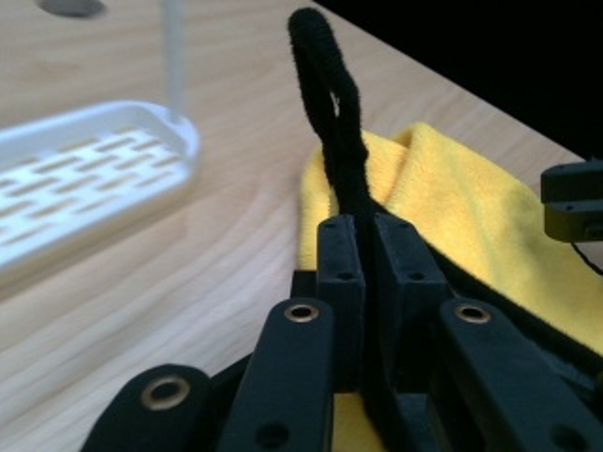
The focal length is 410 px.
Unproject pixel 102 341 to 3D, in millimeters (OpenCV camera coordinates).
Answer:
(-82, 48, 172)

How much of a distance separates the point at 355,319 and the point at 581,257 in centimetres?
24.2

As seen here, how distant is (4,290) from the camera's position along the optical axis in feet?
0.58

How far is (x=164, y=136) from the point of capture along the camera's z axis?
0.24m

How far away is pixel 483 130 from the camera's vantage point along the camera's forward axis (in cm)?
36.1

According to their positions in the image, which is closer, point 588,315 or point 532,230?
point 588,315

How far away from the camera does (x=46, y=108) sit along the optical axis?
10.26 inches

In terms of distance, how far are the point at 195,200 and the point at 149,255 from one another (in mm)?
44

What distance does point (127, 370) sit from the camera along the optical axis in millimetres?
167

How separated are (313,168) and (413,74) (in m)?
0.22

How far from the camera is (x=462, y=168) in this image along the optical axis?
9.66 inches

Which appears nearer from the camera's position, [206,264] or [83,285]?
[83,285]

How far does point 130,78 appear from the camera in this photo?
30.1cm

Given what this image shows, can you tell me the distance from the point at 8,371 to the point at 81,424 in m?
0.04

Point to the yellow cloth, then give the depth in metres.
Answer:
(487, 234), 0.232 metres

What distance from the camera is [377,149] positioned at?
26.7 cm

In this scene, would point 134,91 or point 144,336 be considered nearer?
point 144,336

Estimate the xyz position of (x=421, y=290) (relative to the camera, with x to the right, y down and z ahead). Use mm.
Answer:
(22, 12, 75)
